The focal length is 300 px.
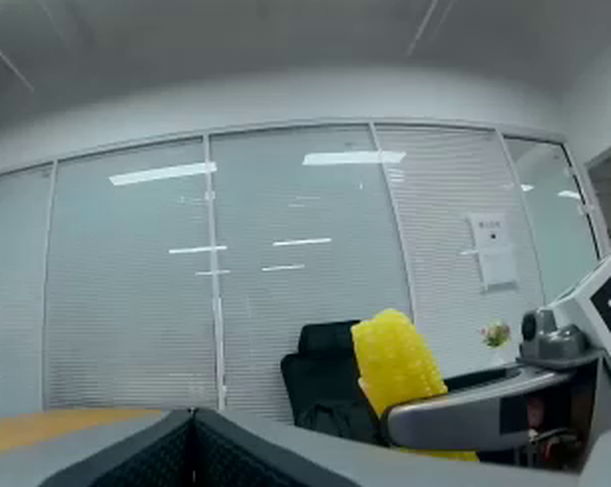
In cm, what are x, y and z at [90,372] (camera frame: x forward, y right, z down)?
(125.7, -112.8, 72.6)

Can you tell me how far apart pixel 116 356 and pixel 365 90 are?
7.727 feet

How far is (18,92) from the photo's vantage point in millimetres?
1632

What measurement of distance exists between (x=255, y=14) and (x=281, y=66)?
2.176ft

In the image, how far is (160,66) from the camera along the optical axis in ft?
6.22

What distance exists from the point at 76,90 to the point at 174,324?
77.59 inches

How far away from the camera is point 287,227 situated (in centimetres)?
171.1

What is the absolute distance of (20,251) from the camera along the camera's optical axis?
52.58 inches

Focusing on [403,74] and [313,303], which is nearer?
[313,303]

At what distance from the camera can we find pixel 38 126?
158.5 cm

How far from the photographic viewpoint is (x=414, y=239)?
1.84m

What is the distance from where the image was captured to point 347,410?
1250 mm

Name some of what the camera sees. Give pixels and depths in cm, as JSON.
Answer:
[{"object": "yellow corn cob", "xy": [401, 362], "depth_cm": 20.0}]

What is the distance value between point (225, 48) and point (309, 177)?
123.7cm

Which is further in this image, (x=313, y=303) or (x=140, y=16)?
(x=140, y=16)

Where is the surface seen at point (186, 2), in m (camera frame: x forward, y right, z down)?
(1.907, -0.763, -1.925)

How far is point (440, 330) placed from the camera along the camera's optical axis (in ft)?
5.65

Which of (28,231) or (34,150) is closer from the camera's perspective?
(28,231)
